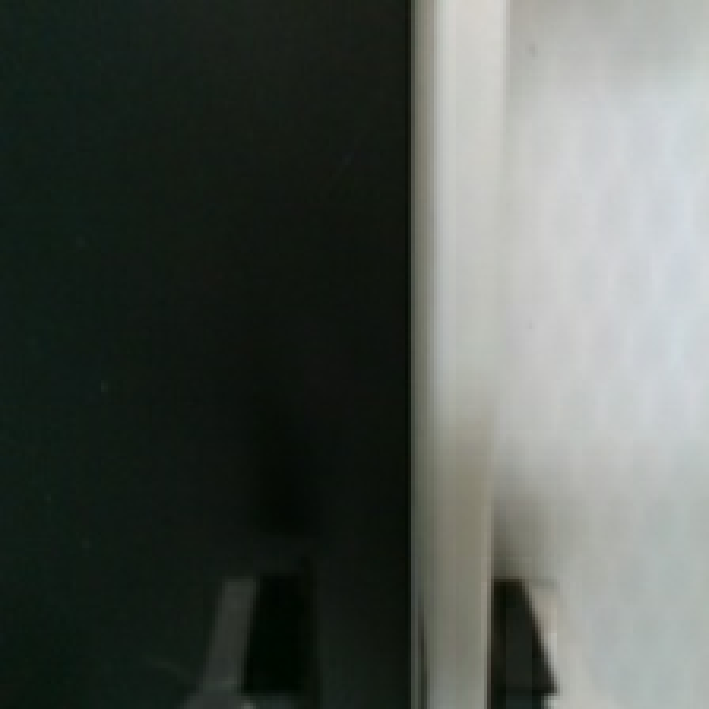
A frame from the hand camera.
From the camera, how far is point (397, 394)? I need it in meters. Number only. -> 0.084
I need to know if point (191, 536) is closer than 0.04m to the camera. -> Nope.
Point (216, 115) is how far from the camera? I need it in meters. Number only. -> 0.078
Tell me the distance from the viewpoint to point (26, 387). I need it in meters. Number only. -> 0.088
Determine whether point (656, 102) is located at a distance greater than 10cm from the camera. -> Nope.
